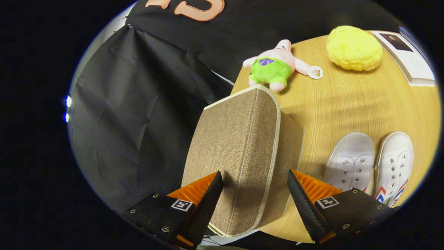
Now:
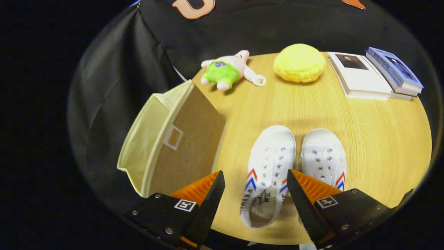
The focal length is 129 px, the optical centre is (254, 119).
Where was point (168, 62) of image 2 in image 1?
[204, 68]
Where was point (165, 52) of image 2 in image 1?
[197, 58]
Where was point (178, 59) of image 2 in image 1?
[214, 63]
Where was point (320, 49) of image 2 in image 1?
[363, 28]
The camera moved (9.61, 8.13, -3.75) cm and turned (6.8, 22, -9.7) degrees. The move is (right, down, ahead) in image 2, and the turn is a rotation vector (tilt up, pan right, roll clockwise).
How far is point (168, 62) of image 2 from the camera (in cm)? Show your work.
Same point in image 1: (204, 68)
Lens distortion: too large to triangulate
Estimated depth: about 76.2 cm
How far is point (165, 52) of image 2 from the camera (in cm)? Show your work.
Same point in image 1: (197, 58)
Lens distortion: too large to triangulate
Estimated depth: about 69.7 cm
